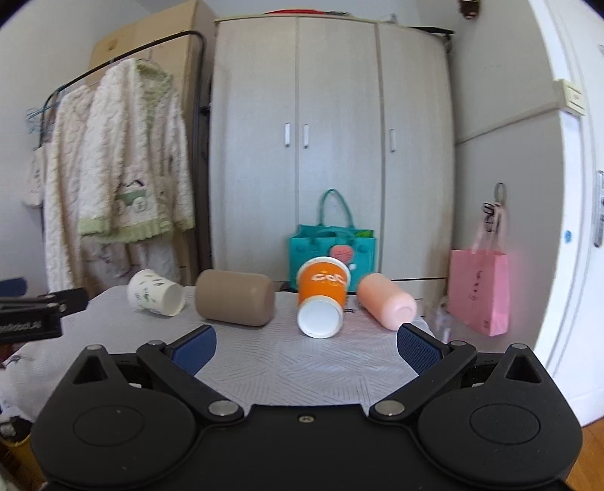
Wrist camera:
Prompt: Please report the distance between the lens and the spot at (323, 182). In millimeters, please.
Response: 1071 mm

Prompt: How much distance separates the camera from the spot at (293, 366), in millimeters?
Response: 302 mm

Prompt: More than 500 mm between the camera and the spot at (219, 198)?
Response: Yes

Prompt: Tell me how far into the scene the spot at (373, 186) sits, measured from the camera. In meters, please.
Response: 1.082 m

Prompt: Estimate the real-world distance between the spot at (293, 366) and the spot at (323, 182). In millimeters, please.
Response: 887 mm

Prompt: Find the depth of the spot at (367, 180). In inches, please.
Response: 42.4 in

